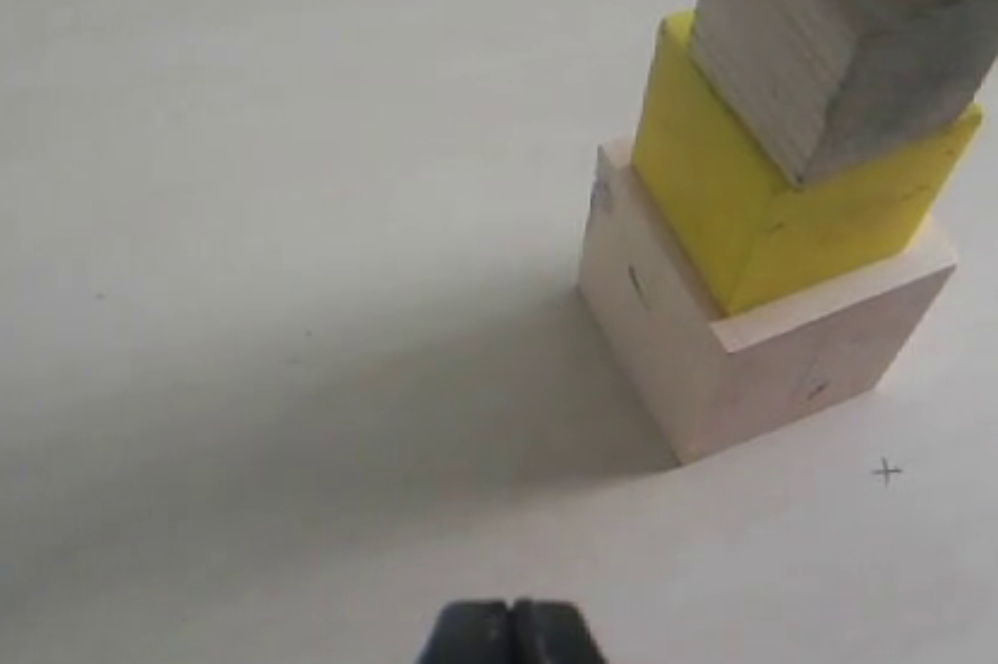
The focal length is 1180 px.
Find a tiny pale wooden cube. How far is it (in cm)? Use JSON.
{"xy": [718, 379], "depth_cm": 34.1}
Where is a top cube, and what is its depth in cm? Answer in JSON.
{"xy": [845, 39], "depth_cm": 24.1}
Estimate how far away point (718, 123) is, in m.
0.294
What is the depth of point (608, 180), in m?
0.364
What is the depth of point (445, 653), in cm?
10.2
